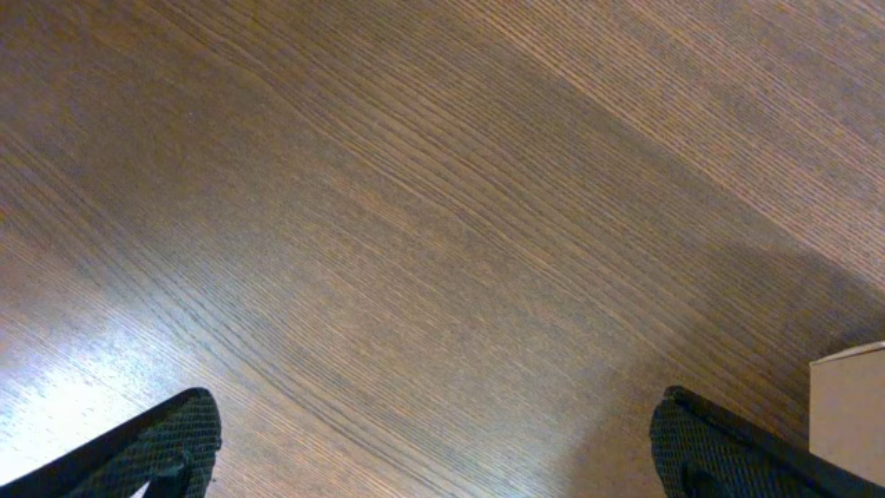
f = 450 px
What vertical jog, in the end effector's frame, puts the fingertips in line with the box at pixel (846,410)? 10.3 centimetres down
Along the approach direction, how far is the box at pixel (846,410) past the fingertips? 10.0 centimetres
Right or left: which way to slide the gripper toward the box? Right
